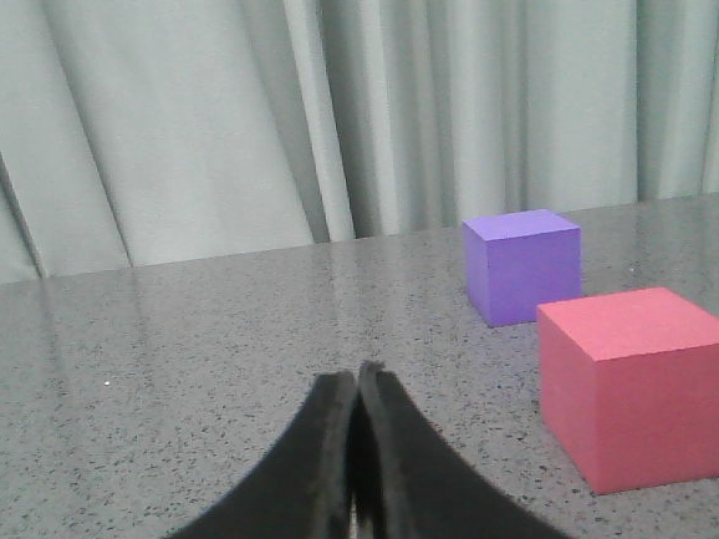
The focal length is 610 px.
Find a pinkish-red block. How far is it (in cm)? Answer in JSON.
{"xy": [644, 372], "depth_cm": 22.6}
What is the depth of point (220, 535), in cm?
6.1
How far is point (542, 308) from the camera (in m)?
0.27
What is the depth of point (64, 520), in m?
0.27
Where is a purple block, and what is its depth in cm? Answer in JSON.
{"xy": [523, 254], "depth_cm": 38.4}
